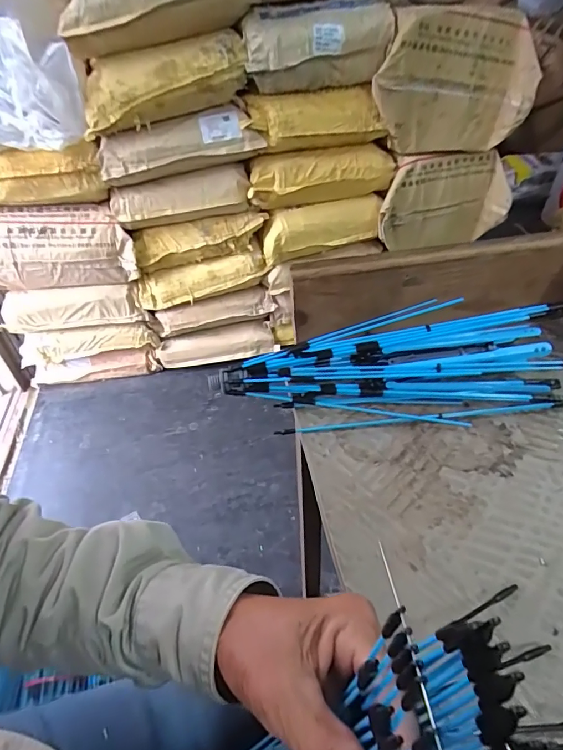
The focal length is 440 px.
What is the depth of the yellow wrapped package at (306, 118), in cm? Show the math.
Edge pixels: (250, 124), (379, 114)
Actual size ≈ 36.1 cm
Size in pixels = sqrt((379 - 250)^2 + (124 - 114)^2) = 129 px
Distance = focal length * actual size / size in pixels = 440 * 36.1 / 129 = 123.1 cm
